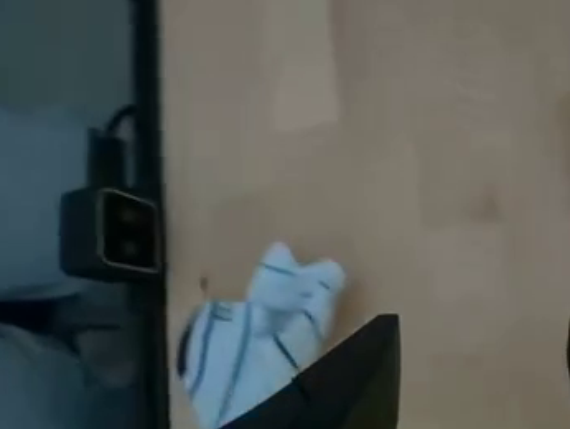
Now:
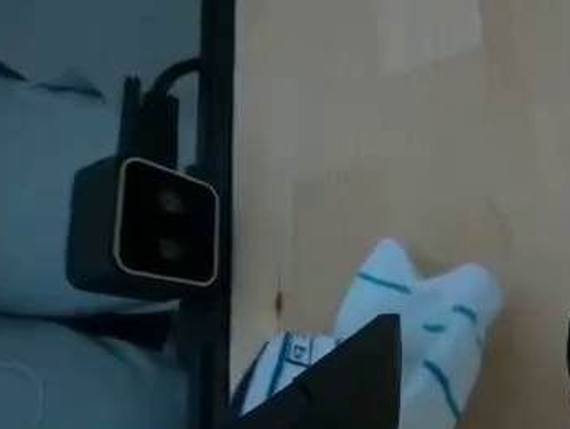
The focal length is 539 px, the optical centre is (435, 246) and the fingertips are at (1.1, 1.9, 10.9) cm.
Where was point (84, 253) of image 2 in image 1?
[74, 251]
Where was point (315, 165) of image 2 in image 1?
[226, 192]
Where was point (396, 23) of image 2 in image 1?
[281, 98]
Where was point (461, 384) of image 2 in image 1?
[322, 324]
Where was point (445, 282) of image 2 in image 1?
[314, 269]
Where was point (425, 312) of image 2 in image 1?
[301, 286]
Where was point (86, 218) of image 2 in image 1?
[75, 228]
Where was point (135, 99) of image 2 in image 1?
[97, 144]
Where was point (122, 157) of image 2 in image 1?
[97, 186]
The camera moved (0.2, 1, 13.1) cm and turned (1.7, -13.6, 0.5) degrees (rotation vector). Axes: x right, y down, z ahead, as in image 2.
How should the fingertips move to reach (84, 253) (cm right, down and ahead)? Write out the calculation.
Match in image 1: (74, 251)
Lens distortion: small
With the camera's turn undone = (74, 251) rotated by (-1.7, 13.6, -0.5) degrees = (236, 268)
Shift in x = 236 - 84 = 152 px
Pixels from centre = 236 - 435 = -199 px
Depth = (focal length · move right - pixels from centre · move ahead) / shift = (539 · 0.2 - (-199) · 13.1) / 152 = (107.8 - (-2606.9)) / 152 = 2714.7 / 152 = 17.9 cm
Right of the camera = (x - centre x) · depth / focal length = (84 - 435) · 17.9 / 539 = -11.7 cm
Down from the camera = (y - centre y) · depth / focal length = (253 - 246) · 17.9 / 539 = 0.2 cm
From the fingertips = (right, down, depth) - fingertips = (-11.7, 0.2, 17.9) - (1.1, 1.9, 10.9) = (-12.8, -1.7, 7.0) cm
Between the fingers? no
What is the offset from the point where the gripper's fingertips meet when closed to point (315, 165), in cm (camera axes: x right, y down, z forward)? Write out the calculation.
Match in image 1: (226, 192)
Lens distortion: small
With the camera's turn undone = (226, 192) rotated by (-1.7, 13.6, -0.5) degrees = (363, 212)
Shift in x = 363 - 315 = 48 px
Pixels from centre = 363 - 435 = -72 px
Depth = (focal length · move right - pixels from centre · move ahead) / shift = (539 · 0.2 - (-72) · 13.1) / 48 = (107.8 - (-943.2)) / 48 = 1051 / 48 = 21.9 cm
Right of the camera = (x - centre x) · depth / focal length = (315 - 435) · 21.9 / 539 = -4.9 cm
Down from the camera = (y - centre y) · depth / focal length = (165 - 246) · 21.9 / 539 = -3.3 cm
From the fingertips = (right, down, depth) - fingertips = (-4.9, -3.3, 21.9) - (1.1, 1.9, 10.9) = (-6.0, -5.2, 11.0) cm
Between the fingers? no
